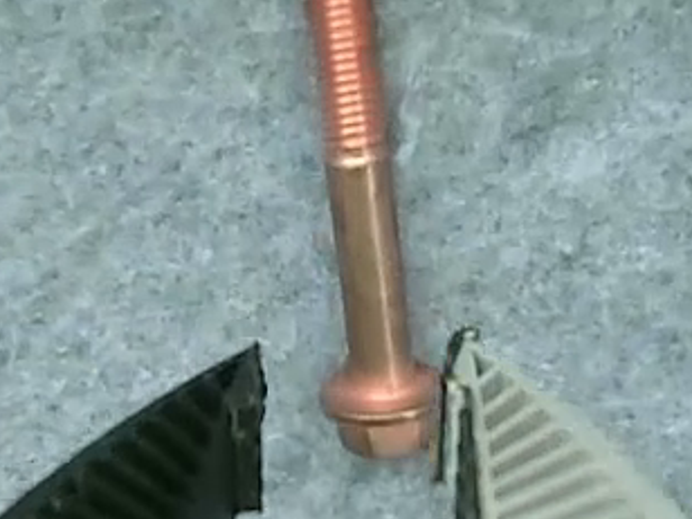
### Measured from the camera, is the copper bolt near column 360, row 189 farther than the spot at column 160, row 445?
Yes.

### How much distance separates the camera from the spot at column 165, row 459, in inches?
Roughly 4.3 inches from the viewpoint.

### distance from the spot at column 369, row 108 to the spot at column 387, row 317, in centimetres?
Best guess: 3.1 centimetres.

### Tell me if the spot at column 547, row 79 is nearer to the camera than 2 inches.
No.

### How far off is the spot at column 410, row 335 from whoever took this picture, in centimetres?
Around 15.6 centimetres.

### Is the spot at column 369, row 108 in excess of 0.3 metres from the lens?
No.

